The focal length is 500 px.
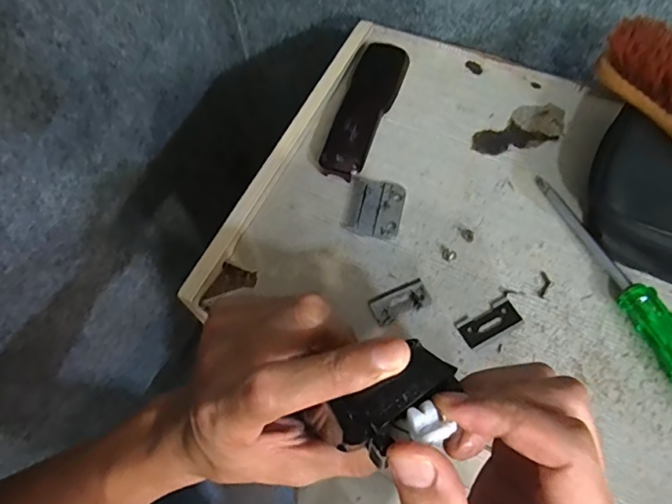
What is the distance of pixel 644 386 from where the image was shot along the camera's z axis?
312 millimetres

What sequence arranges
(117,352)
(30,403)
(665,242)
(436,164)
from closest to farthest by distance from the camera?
1. (665,242)
2. (436,164)
3. (30,403)
4. (117,352)

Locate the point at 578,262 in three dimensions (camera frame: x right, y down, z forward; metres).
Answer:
(0.168, 0.007, 0.351)

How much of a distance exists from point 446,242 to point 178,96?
428 millimetres

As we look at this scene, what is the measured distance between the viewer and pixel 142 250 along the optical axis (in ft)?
2.208

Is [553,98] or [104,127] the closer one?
[553,98]

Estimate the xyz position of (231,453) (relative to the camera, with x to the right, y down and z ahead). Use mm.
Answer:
(-45, 87, 218)

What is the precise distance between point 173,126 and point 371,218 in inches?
15.09

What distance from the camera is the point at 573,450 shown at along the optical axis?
0.558 ft

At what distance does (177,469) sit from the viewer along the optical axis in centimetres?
26.6

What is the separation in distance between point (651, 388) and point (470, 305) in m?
0.118

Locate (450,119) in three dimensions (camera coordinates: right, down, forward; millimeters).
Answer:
(94, -108, 413)

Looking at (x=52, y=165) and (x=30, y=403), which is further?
(x=30, y=403)

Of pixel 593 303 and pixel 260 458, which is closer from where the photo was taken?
pixel 260 458

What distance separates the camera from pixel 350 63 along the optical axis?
17.33 inches

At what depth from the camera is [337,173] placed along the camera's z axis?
39.4cm

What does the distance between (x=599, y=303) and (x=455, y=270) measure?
9.6cm

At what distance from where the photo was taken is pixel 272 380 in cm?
17.5

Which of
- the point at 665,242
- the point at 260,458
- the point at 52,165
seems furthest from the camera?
the point at 52,165

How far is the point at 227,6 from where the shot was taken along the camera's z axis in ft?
1.913

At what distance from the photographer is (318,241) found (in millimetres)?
374

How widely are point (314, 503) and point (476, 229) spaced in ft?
3.113

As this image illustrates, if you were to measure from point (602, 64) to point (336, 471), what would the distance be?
0.324m
